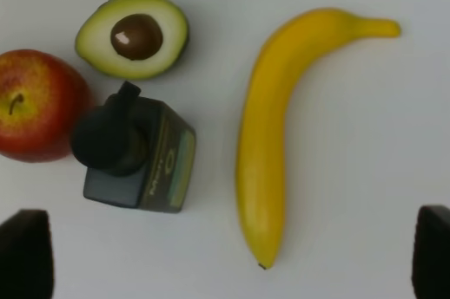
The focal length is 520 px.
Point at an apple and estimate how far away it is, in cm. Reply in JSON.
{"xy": [29, 98], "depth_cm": 35.5}
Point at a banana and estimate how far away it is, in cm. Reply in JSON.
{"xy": [316, 33], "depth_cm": 37.1}
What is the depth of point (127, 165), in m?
0.28
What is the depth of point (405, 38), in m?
0.39
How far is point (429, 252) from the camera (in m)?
0.11
